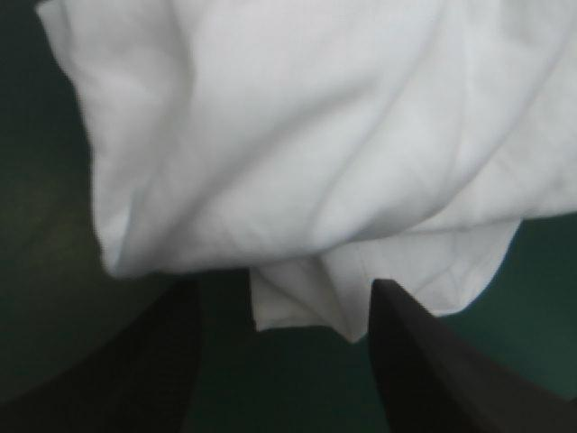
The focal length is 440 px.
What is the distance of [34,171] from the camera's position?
0.135 metres

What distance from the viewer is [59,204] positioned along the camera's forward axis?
5.45 inches

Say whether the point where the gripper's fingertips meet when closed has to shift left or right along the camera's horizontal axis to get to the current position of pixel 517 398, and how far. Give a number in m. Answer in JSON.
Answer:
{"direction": "right", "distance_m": 0.033}

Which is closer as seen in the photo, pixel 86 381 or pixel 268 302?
pixel 86 381

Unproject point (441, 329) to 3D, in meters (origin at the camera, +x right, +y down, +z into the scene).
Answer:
(0.031, 0.027, 0.090)

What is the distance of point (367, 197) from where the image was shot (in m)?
0.100

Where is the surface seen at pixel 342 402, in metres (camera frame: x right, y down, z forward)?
(0.022, 0.079, 0.170)

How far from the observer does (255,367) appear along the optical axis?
162 mm

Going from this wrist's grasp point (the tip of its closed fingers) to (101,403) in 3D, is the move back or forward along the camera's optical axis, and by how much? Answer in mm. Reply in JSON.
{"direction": "back", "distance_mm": 55}

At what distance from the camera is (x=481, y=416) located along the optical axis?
0.203 feet

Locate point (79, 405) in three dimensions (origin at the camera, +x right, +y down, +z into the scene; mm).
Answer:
(-29, 30, 65)

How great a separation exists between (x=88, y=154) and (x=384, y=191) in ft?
0.292

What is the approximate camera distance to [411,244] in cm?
15.1

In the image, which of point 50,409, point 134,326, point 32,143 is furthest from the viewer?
point 32,143

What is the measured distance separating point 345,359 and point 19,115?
0.135 m

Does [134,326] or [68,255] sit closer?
[134,326]

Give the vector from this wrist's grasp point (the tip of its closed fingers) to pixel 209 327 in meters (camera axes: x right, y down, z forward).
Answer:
(-0.028, 0.015, 0.035)

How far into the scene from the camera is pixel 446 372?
0.075m

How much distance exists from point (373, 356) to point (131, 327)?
6.1cm

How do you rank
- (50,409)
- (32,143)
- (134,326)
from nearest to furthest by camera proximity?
(50,409), (134,326), (32,143)

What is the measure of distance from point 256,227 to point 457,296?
3.97 inches

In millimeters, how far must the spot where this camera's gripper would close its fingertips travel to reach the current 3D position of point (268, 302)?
33

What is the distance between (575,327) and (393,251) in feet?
0.287

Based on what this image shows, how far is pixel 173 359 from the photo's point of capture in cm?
9.4

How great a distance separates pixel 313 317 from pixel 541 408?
9.4 centimetres

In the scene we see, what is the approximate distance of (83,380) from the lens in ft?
0.237

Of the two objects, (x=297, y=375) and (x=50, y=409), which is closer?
(x=50, y=409)
